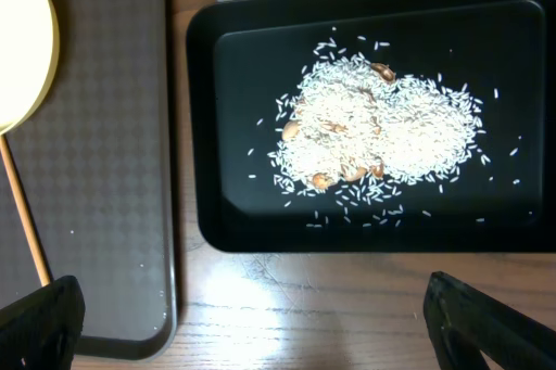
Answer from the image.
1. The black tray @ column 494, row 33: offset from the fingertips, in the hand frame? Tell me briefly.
It needs 0.181 meters right, 0.061 meters up and 0.207 meters forward.
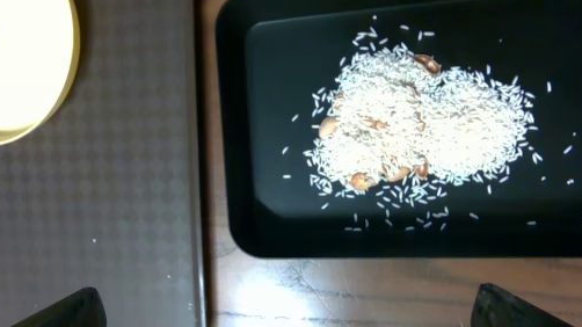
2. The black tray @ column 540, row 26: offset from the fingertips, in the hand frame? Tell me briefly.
It needs 0.177 meters right, 0.062 meters up and 0.206 meters forward.
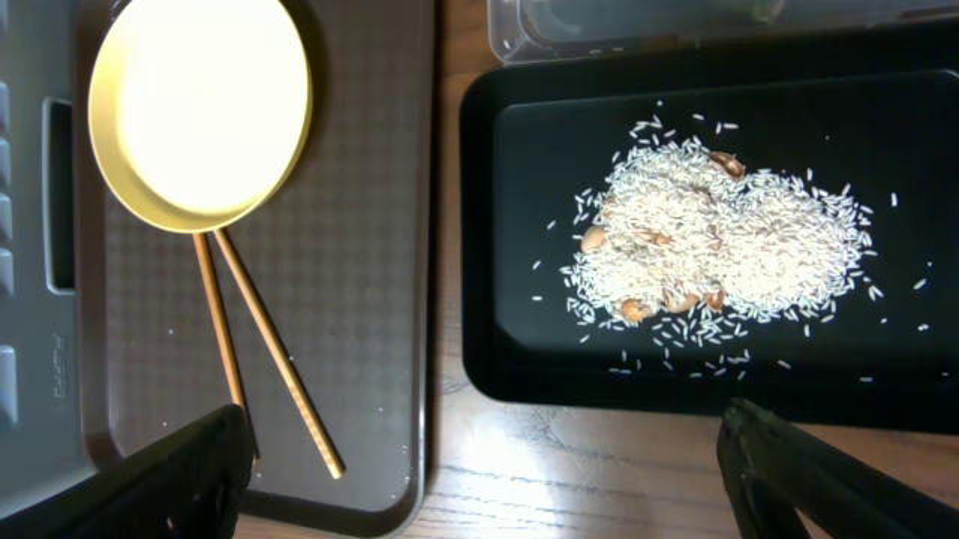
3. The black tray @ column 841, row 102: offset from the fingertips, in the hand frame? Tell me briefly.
It needs 0.194 meters right, 0.045 meters up and 0.199 meters forward.
